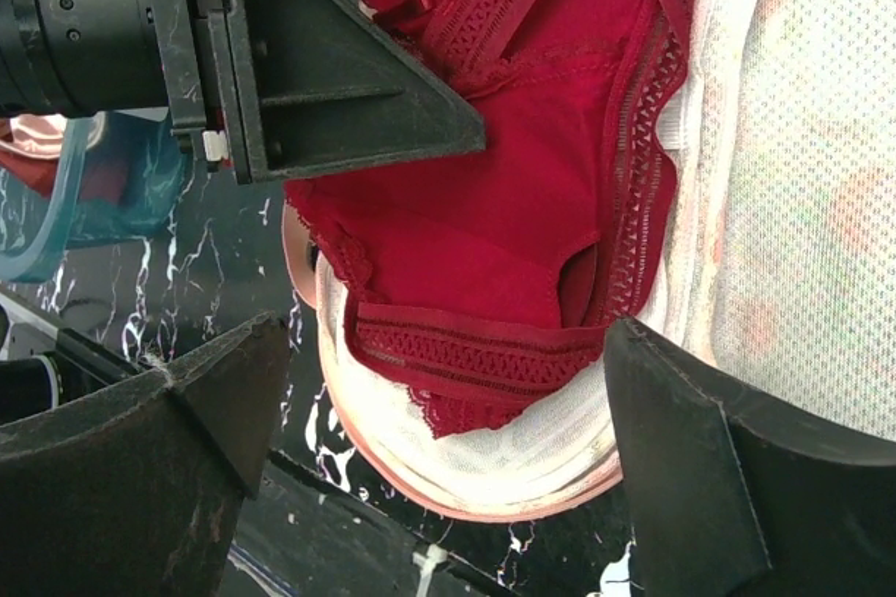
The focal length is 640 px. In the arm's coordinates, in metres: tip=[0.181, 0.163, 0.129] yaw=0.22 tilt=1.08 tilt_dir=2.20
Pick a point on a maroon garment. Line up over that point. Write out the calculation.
Maroon garment: at (494, 246)
Where the gripper would land: (633, 314)
Gap right in the picture ≈ -0.041 m
Gap up in the picture ≈ 0.026 m
Picture right, in the arm's axes = (cos(yaw), sin(yaw)) = (cos(0.22), sin(0.22)) = (0.976, 0.218)
Picture up, in the arm's axes = (-sin(yaw), cos(yaw)) = (-0.218, 0.976)
Move = gap right · picture right + gap up · picture up = -0.041 · (0.976, 0.218) + 0.026 · (-0.218, 0.976) = (-0.046, 0.016) m
Target = tip + move = (0.181, 0.163) + (-0.046, 0.016) = (0.135, 0.179) m
Distance to move = √((-0.046)² + 0.016²) = 0.049 m
Lined up before moving (within 0.02 m)? 0.049 ≥ 0.02, so no
